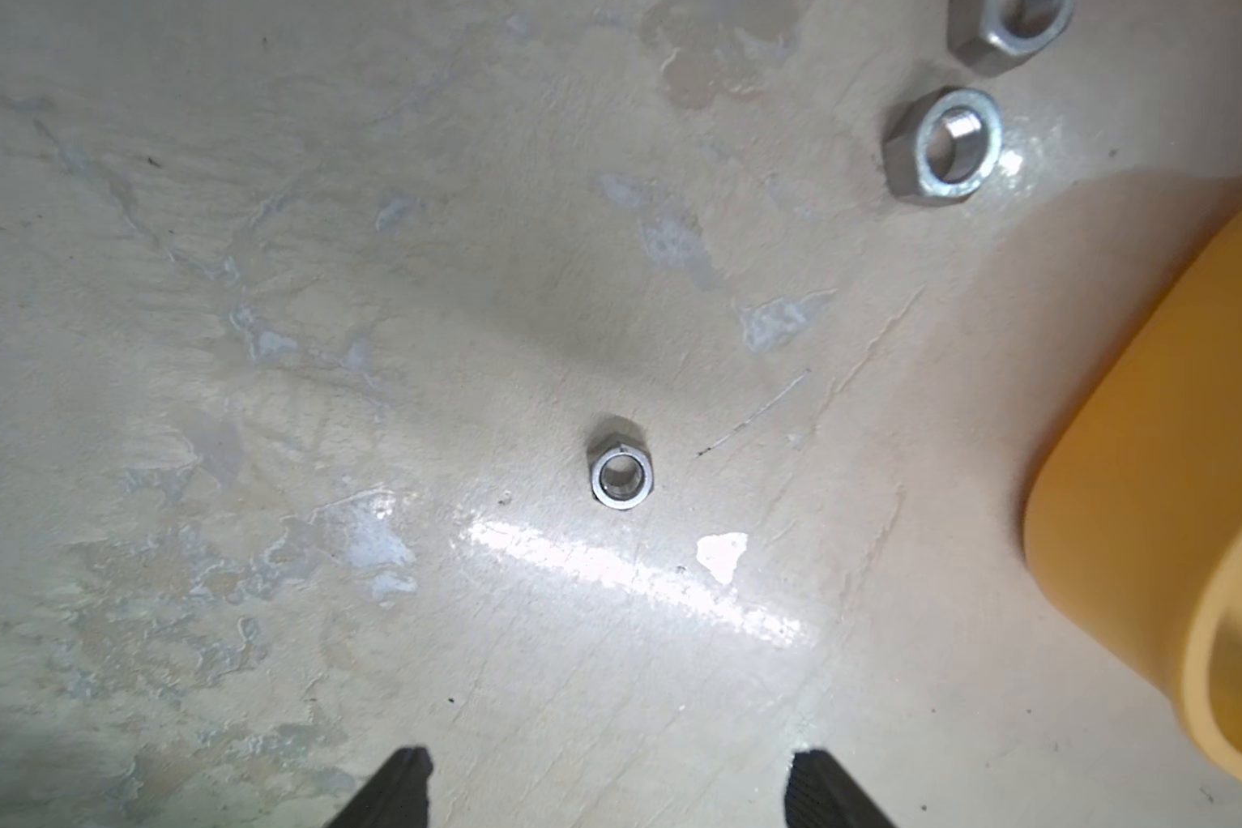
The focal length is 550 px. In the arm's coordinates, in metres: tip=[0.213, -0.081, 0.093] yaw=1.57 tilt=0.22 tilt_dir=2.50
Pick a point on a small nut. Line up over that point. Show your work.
Small nut: pixel (622, 463)
Going straight down, the gripper lands at: (585, 560)
Offset right in the picture ≈ 0.012 m
Offset up in the picture ≈ 0.030 m
Picture right, in the arm's axes = (cos(yaw), sin(yaw)) = (cos(1.57), sin(1.57)) = (0.001, 1.000)
Picture up, in the arm's axes = (-sin(yaw), cos(yaw)) = (-1.000, 0.001)
Move = offset right × picture right + offset up × picture up = 0.012 × (0.001, 1.000) + 0.030 × (-1.000, 0.001) = (-0.030, 0.012) m
Target = tip + move = (0.213, -0.081) + (-0.030, 0.012) = (0.183, -0.069) m
Length of the move = √((-0.030)² + 0.012²) = 0.032 m
Lined up before the move (within 0.02 m)? 0.032 ≥ 0.02, so no
